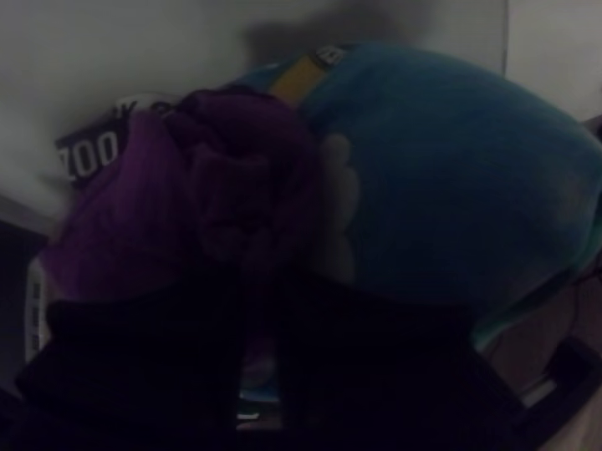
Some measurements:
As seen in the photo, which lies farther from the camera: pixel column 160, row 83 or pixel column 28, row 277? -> pixel column 28, row 277
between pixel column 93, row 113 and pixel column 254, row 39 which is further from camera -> pixel column 93, row 113
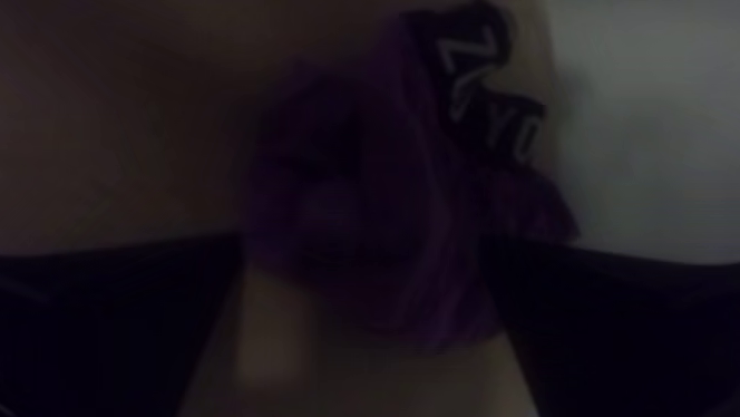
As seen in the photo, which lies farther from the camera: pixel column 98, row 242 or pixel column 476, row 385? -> pixel column 476, row 385
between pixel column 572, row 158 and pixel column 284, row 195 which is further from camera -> pixel column 572, row 158
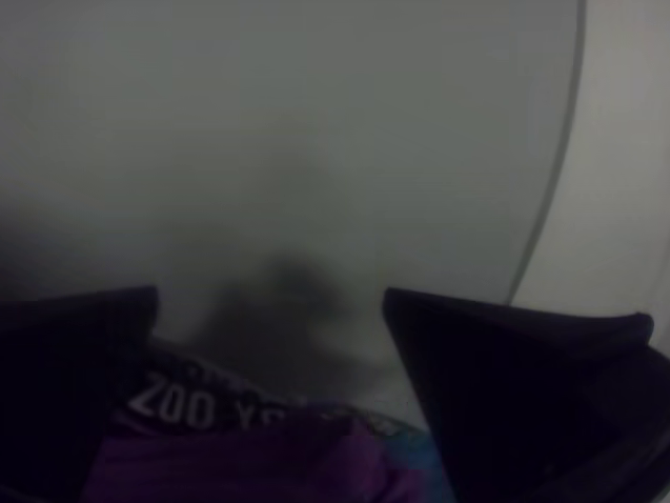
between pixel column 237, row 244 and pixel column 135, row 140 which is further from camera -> pixel column 237, row 244
